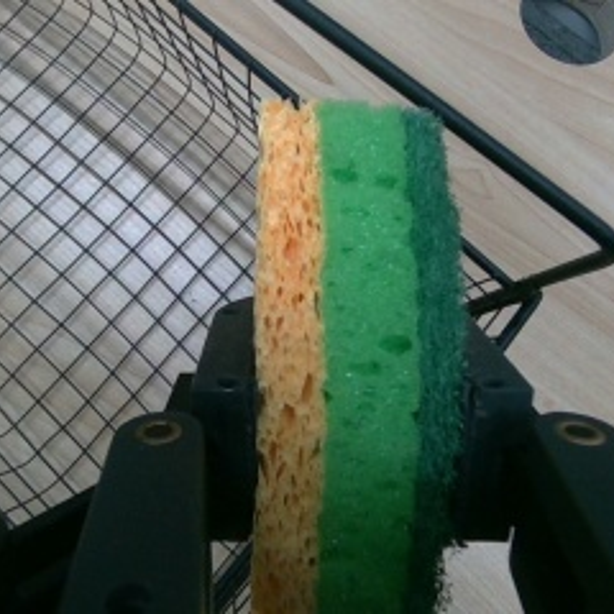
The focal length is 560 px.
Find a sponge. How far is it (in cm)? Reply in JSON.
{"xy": [356, 282], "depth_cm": 7.5}
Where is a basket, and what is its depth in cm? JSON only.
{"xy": [3, 244], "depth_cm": 21.2}
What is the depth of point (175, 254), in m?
0.218
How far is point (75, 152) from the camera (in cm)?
22.2
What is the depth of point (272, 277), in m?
0.078
